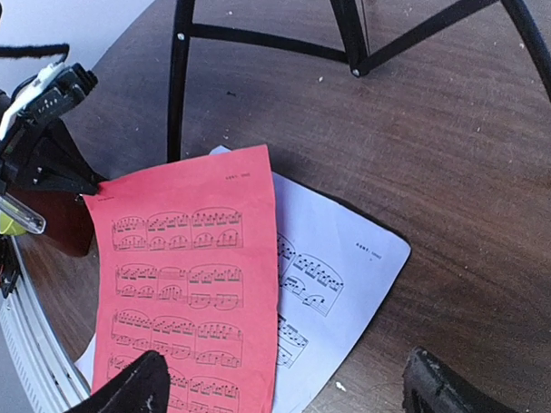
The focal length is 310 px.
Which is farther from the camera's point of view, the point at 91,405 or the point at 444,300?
the point at 444,300

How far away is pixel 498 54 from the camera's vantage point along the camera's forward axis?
0.224 metres

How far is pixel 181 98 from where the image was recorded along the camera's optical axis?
8.90 inches

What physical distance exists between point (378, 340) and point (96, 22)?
2.723ft

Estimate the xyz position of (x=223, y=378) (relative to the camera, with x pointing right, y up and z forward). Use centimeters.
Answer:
(-4.0, -13.2, 20.9)

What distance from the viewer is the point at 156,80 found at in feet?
1.368

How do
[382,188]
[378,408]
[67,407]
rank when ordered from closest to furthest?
[378,408]
[382,188]
[67,407]

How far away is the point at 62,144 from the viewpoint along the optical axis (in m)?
0.228

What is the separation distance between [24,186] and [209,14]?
1.317ft

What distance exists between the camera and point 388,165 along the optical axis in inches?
9.00

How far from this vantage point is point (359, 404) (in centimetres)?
17.0

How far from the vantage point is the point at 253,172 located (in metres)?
0.256

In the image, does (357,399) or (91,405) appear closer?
(91,405)

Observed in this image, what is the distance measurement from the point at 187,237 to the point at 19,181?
171mm

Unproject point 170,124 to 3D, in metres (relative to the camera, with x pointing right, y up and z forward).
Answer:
(-0.089, 0.069, 0.245)

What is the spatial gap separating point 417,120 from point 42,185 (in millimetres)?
344

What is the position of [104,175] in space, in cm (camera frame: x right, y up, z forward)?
(-23.1, 4.1, 37.2)

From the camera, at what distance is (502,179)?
0.615ft

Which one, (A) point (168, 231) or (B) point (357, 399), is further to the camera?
(A) point (168, 231)

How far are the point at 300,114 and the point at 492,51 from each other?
212 millimetres

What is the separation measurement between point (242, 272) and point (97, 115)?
0.412m

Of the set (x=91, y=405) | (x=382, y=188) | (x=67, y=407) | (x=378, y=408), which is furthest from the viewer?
(x=67, y=407)

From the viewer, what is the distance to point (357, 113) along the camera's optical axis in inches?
10.16
